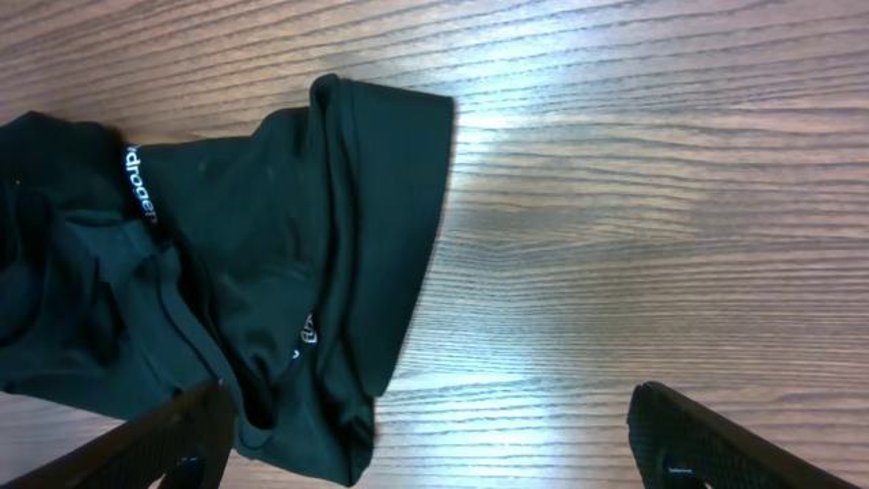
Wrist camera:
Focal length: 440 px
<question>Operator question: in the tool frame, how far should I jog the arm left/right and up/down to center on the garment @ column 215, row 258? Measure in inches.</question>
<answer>In the end effector's frame, pointing the fingers straight at the garment @ column 215, row 258 calls for a shift of 5.8 inches to the left and 2.5 inches down.</answer>
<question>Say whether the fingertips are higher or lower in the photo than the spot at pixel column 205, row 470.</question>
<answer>In the photo, the fingertips appear higher than the spot at pixel column 205, row 470.</answer>
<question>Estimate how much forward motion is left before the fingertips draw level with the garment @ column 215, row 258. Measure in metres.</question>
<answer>The remaining forward travel before the fingers are even with the garment @ column 215, row 258 is 0.193 metres.</answer>
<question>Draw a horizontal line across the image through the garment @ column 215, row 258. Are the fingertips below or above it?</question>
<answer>The fingertips appear below the garment @ column 215, row 258 in the image.</answer>
